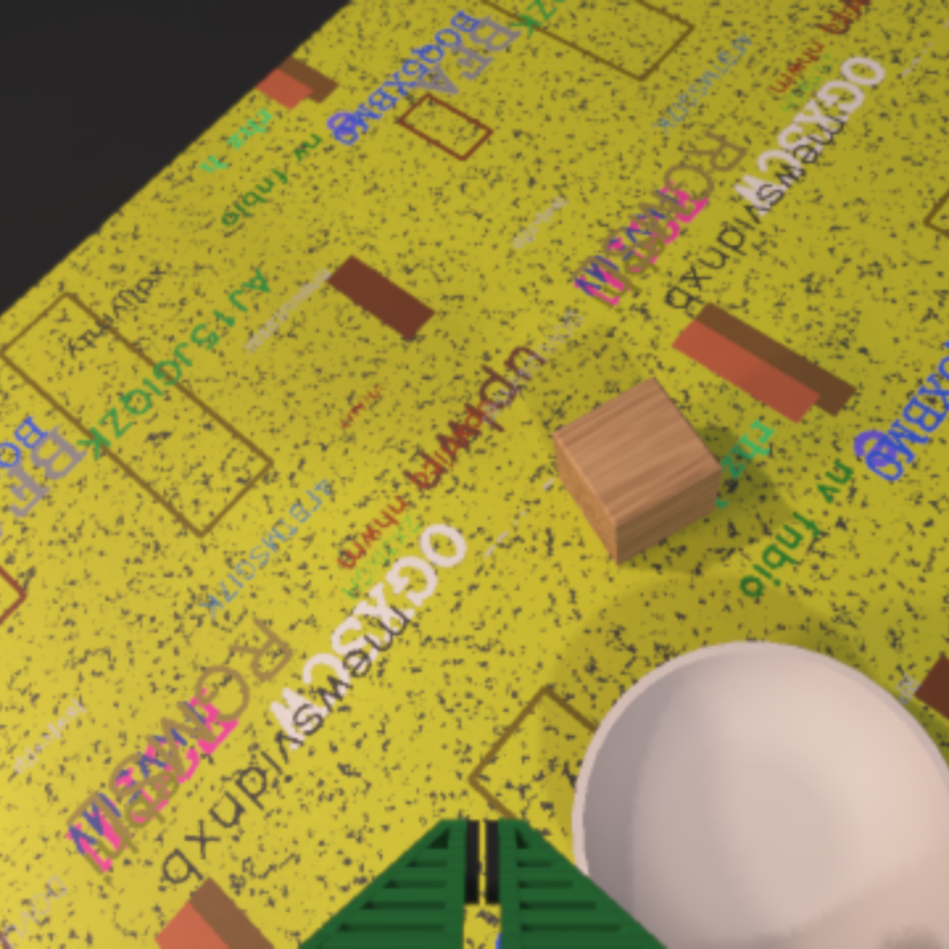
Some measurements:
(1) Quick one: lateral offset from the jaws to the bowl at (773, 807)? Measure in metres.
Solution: Right by 0.087 m.
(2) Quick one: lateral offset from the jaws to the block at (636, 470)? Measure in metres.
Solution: Right by 0.048 m.
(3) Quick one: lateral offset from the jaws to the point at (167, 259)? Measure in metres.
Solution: Left by 0.136 m.
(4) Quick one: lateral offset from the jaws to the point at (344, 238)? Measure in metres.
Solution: Left by 0.059 m.
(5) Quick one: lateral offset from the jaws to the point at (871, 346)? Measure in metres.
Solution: Right by 0.142 m.
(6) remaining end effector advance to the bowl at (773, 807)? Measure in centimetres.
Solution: 10.4 cm.
